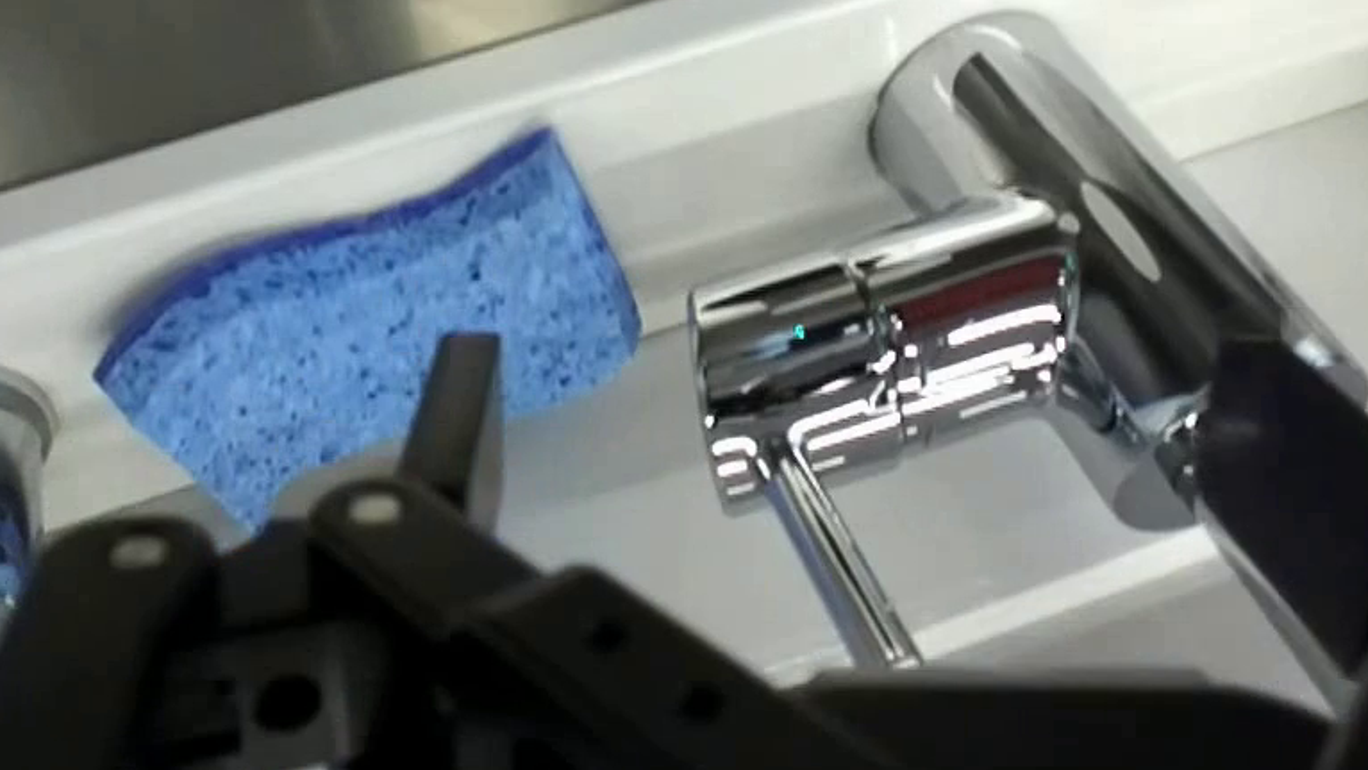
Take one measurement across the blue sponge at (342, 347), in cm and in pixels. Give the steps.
True size ≈ 10.7 cm
Endpoints: (141, 431), (605, 238)
Size in pixels = √((605 − 141)² + (431 − 238)²) = 503 px
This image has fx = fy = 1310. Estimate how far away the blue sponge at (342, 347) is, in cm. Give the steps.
Distance = focal length × true size / size in pixels = 1310 × 10.7 / 503 = 27.9 cm
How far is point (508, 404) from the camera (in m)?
0.319
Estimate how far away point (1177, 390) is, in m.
0.244
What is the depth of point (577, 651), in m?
0.089
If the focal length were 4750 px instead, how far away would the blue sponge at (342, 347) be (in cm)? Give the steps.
Distance = focal length × true size / size in pixels = 4750 × 10.7 / 503 = 101.0 cm
